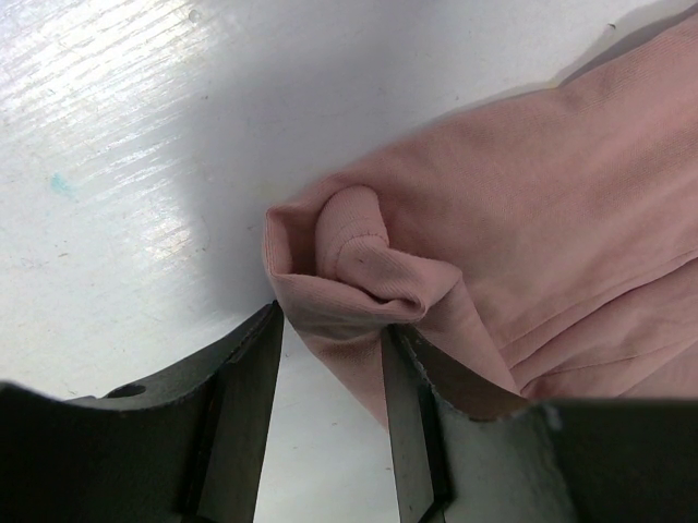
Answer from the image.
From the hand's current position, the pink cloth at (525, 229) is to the right.
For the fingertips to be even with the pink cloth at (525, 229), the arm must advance 0.02 m.
